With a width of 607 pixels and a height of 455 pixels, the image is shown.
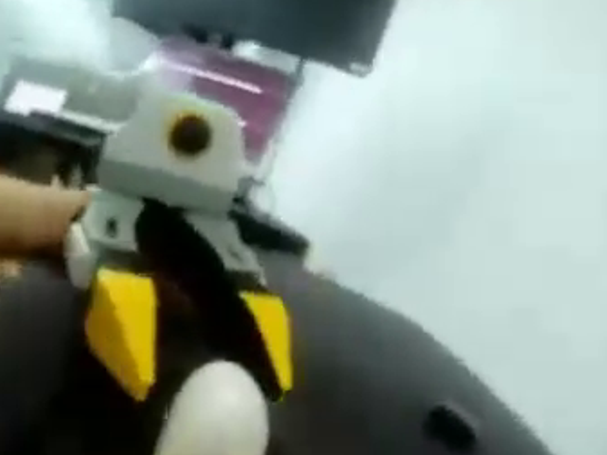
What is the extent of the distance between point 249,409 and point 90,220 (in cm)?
11.5

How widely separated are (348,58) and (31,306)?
0.635m

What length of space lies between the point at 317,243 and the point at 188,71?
2.706ft

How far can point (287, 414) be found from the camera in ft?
0.643

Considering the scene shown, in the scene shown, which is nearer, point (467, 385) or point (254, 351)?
point (254, 351)

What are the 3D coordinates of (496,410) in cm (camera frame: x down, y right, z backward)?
(23.9, 30.0, -46.4)

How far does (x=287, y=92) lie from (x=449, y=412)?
0.628m

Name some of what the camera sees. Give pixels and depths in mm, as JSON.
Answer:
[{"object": "white egg-shaped charging case", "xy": [206, 439], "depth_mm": 85}]

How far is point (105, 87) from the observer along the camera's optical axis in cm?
219.5

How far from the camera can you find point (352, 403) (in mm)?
254

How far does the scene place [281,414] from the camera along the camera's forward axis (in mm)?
193

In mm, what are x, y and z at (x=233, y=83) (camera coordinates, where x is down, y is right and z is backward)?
(-303, -127, -749)

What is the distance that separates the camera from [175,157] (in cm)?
19.7

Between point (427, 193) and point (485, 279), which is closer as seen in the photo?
point (485, 279)

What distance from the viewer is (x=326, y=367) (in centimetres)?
29.9

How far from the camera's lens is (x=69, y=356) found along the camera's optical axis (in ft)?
0.471

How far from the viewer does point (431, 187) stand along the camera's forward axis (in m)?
0.978

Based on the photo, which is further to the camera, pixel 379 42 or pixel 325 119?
pixel 325 119
